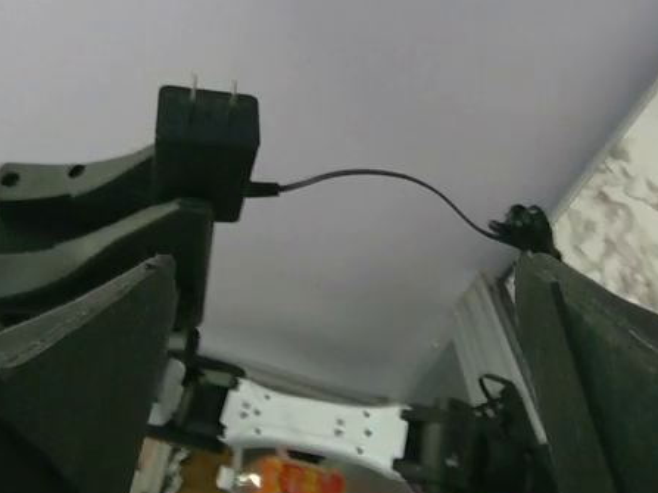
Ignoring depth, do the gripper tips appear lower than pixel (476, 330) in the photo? no
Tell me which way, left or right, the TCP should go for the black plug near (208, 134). left
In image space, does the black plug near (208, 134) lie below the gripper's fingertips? no
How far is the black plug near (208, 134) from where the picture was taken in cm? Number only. 19.2
